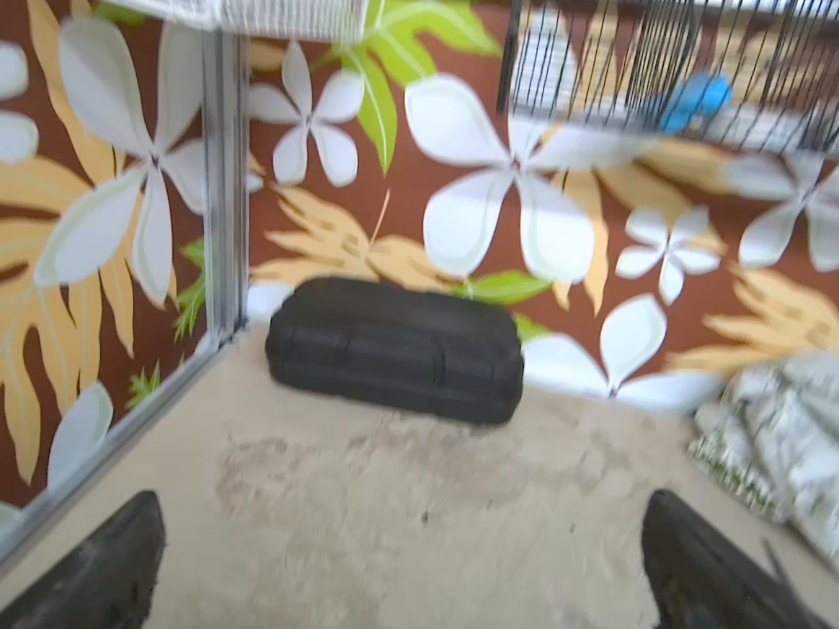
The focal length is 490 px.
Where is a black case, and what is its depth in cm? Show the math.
Position in the image: (374, 343)
Edges: (270, 322), (522, 370)
Size in pixels = √((522 − 270)² + (370 − 322)²) = 257 px
Physical size ≈ 23.9 cm
Distance = focal length × physical size / size in pixels = 490 × 23.9 / 257 = 45.6 cm
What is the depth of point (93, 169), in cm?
38.5
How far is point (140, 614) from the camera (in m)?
0.09
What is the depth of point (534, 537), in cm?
35.6
